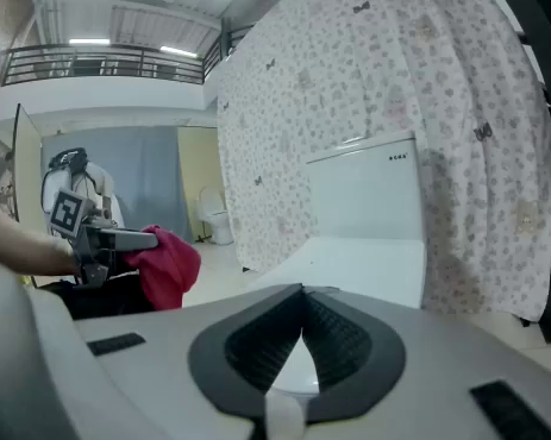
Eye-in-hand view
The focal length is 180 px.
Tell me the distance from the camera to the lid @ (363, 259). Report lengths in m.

~0.408m.

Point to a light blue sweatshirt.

Light blue sweatshirt not found.

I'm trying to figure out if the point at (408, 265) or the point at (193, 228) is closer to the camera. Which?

The point at (408, 265).

